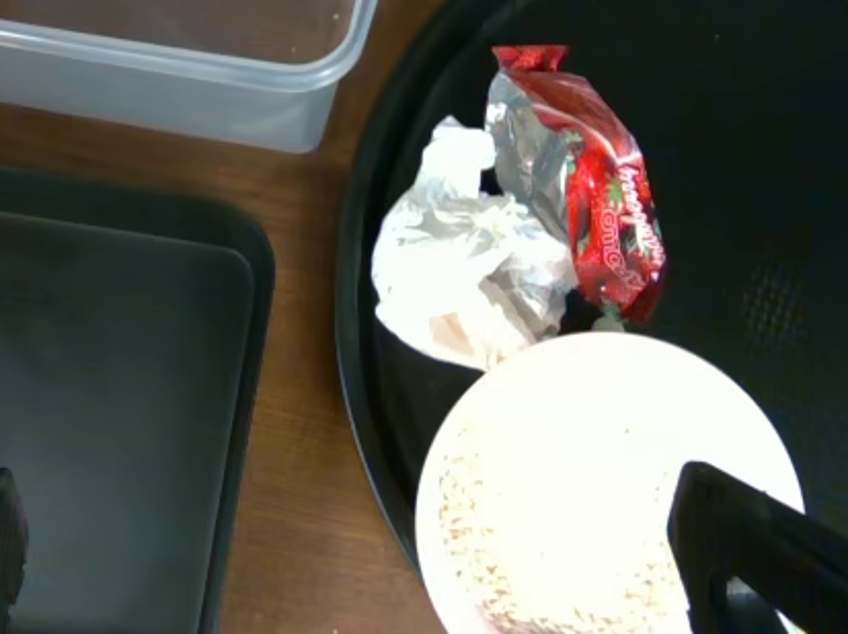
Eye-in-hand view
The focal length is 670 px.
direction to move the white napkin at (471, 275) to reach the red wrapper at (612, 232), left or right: right
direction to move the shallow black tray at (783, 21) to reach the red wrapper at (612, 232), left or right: left
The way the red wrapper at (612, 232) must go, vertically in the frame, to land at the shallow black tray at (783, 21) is up.
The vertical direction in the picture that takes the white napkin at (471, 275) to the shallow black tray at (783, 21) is up.
